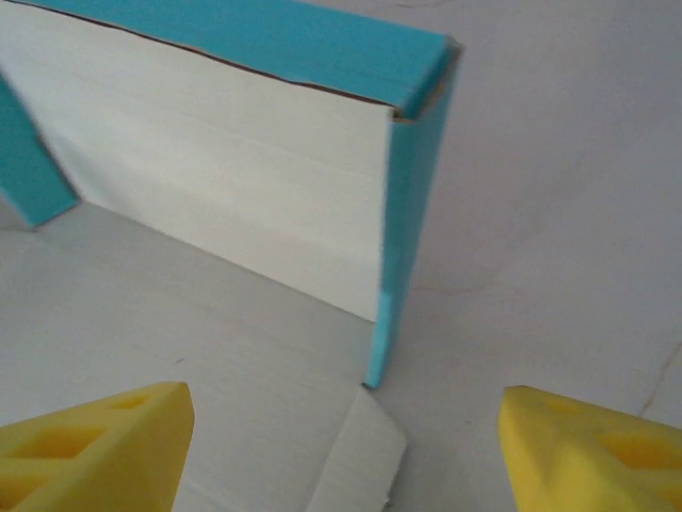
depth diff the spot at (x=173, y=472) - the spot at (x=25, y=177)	-11.5 cm.
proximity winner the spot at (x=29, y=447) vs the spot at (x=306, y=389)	The spot at (x=29, y=447).
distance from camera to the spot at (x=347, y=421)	17.0 cm.
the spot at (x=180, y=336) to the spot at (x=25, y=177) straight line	11.0 cm.
